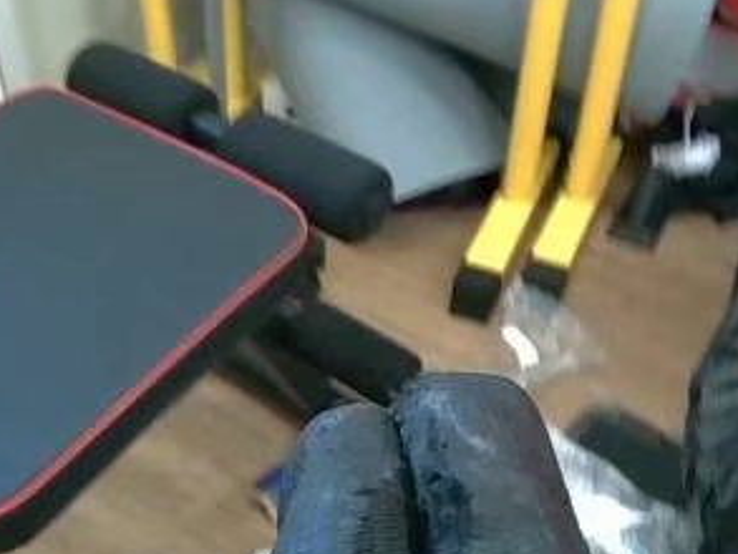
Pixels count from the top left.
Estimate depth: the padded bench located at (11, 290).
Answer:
Its depth is about 0.553 m.
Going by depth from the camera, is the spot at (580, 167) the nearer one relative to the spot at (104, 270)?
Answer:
no
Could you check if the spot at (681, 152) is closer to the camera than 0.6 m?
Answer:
no
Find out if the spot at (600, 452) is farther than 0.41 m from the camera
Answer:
yes
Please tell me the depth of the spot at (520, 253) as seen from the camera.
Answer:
Approximately 1.194 m.
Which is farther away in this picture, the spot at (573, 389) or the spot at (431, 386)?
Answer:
The farther one is the spot at (573, 389).
